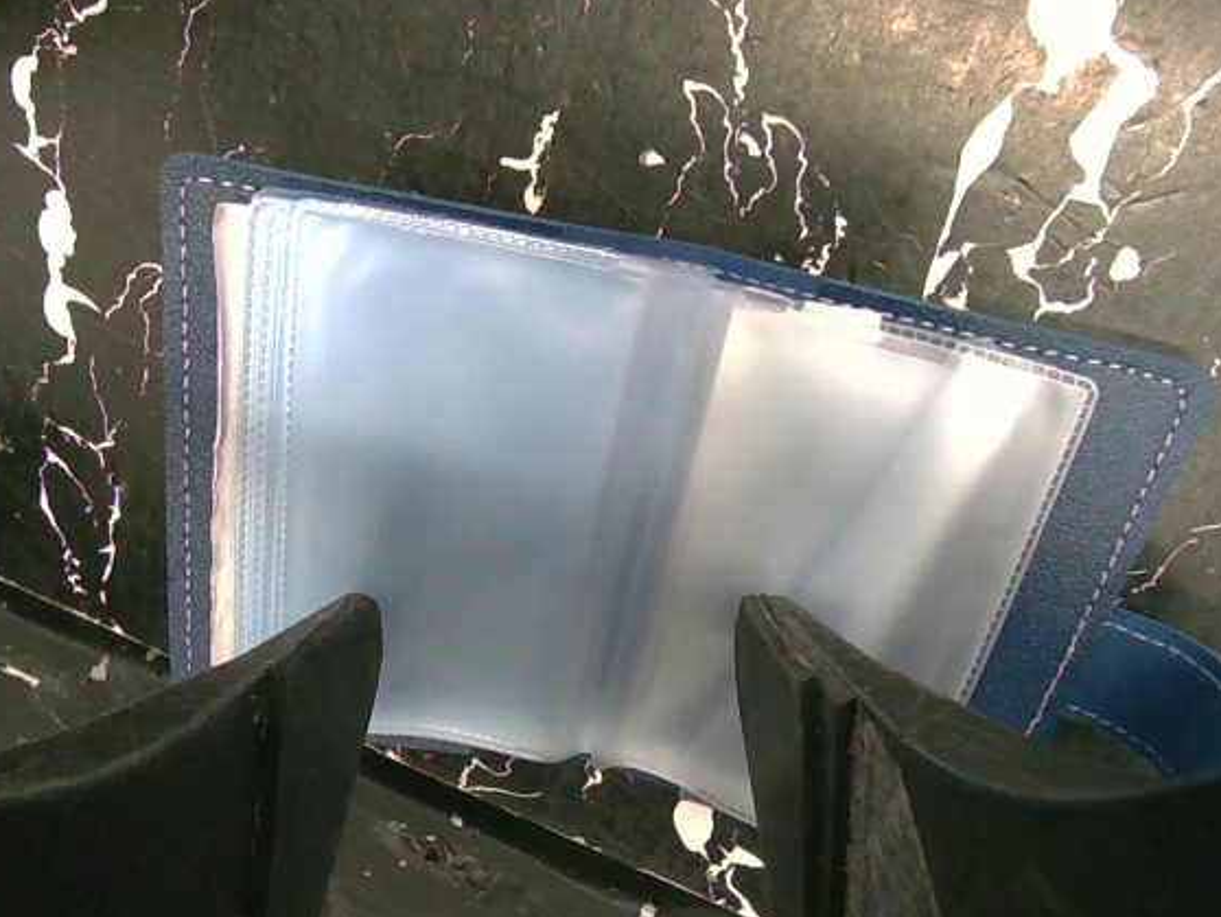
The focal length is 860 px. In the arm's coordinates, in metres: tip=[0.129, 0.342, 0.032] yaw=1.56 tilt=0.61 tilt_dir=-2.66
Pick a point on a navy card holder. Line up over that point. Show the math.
Navy card holder: at (624, 528)
Going straight down, the gripper lands at: (561, 604)
Error right in the picture ≈ 0.011 m
Error up in the picture ≈ 0.015 m
Picture right, in the arm's axes = (cos(yaw), sin(yaw)) = (cos(1.56), sin(1.56)) = (0.011, 1.000)
Picture up, in the arm's axes = (-sin(yaw), cos(yaw)) = (-1.000, 0.011)
Move = error right × picture right + error up × picture up = 0.011 × (0.011, 1.000) + 0.015 × (-1.000, 0.011) = (-0.015, 0.011) m
Goal = tip + move = (0.129, 0.342) + (-0.015, 0.011) = (0.114, 0.353) m
Length of the move = √((-0.015)² + 0.011²) = 0.019 m
Lined up already (within 0.02 m)? 0.019 < 0.02, so yes
